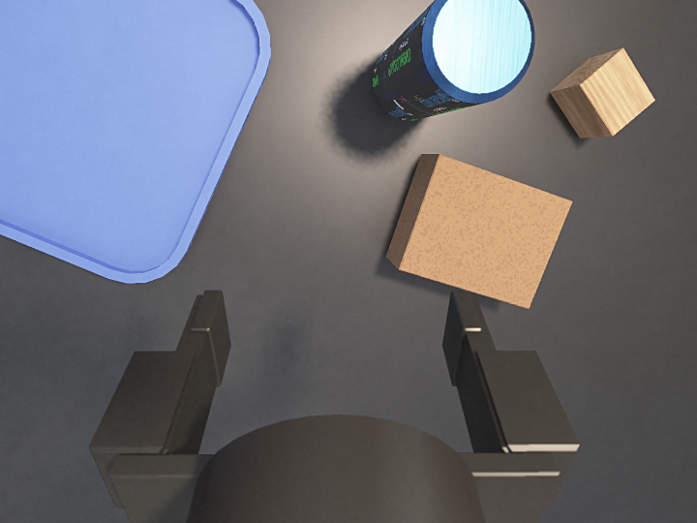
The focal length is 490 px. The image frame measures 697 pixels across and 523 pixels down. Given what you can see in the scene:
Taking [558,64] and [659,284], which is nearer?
[558,64]

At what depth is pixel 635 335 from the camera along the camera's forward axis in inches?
16.30

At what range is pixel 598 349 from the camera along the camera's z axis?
0.412 m

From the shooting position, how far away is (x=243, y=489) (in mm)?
90

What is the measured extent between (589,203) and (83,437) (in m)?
0.428

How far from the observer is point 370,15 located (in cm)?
33.4

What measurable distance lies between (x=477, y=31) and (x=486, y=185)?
12.4cm

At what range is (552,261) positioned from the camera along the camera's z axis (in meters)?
0.390

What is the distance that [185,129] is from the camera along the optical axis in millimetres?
332

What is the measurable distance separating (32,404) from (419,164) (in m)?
0.335

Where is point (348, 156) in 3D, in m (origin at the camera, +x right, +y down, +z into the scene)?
(0.000, -0.075, 0.352)

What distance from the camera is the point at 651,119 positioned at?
1.229 ft

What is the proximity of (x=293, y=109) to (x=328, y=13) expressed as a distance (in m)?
0.067

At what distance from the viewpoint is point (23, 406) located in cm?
36.2

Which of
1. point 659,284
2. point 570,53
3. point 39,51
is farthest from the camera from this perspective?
point 659,284

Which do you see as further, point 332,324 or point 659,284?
point 659,284

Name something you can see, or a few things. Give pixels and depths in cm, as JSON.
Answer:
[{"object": "tray", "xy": [121, 124], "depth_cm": 32.6}, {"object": "can", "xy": [455, 57], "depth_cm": 21.7}, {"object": "box", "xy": [476, 230], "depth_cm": 33.0}, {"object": "block", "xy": [602, 95], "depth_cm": 32.6}]

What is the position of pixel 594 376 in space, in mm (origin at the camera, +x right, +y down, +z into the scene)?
(210, 98, 418)
